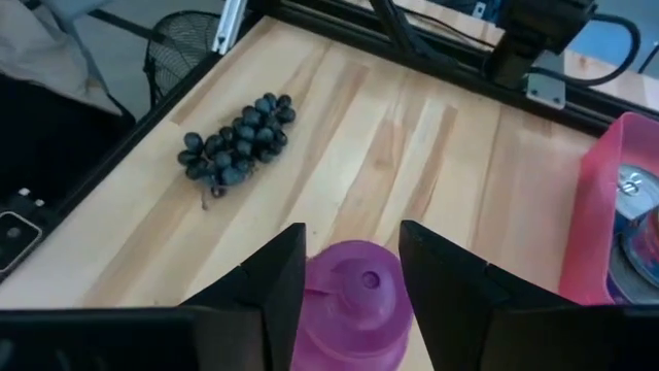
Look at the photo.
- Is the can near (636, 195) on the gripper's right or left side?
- Right.
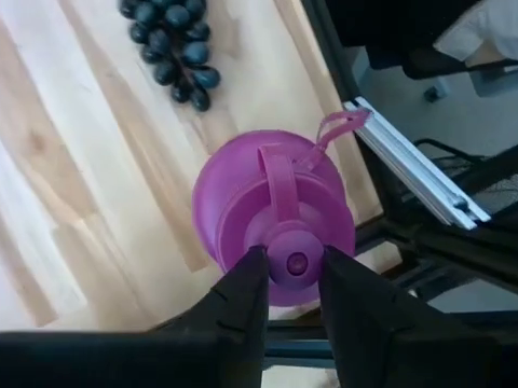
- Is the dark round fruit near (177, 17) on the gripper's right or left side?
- Left.
